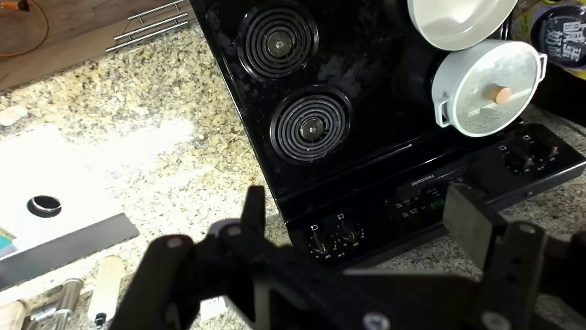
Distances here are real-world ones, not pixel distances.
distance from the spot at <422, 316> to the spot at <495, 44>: 93 cm
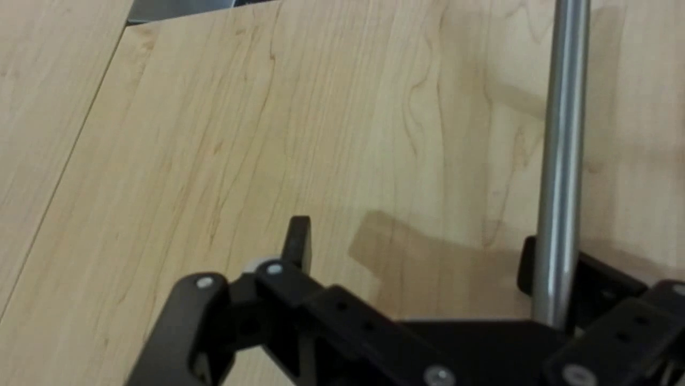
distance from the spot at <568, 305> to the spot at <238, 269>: 18 cm
